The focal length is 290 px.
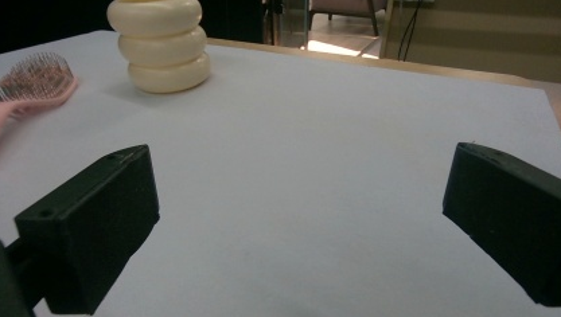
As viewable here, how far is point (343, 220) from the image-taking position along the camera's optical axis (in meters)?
0.185

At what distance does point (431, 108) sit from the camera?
299 millimetres

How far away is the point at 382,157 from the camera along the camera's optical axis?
234 mm

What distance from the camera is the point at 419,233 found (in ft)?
0.568

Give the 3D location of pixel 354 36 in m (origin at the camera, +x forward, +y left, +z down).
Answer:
(3.084, -0.781, -1.285)

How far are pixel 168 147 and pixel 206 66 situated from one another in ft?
0.492

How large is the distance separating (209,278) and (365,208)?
0.345 ft

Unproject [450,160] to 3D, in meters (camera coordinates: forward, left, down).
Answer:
(0.228, -0.133, 0.002)

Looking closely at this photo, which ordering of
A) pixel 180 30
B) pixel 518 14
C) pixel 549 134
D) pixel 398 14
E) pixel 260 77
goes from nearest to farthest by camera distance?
pixel 549 134, pixel 180 30, pixel 260 77, pixel 518 14, pixel 398 14

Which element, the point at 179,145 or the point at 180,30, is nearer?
the point at 179,145

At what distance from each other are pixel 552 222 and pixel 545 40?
1545 millimetres

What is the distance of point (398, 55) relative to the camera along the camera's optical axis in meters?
1.448

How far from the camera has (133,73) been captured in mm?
349

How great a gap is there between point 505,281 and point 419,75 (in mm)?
286

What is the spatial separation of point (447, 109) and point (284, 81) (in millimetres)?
188

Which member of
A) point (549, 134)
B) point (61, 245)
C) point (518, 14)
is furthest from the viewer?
point (518, 14)

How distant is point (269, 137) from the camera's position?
0.878 ft

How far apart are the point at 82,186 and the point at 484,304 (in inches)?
6.71

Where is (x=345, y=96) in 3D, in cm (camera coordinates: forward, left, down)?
(33.2, -7.3, -7.1)

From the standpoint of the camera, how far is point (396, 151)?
0.241 m

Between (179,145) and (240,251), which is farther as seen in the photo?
(179,145)

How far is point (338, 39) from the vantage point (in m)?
3.020

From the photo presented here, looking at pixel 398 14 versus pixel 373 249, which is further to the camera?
pixel 398 14
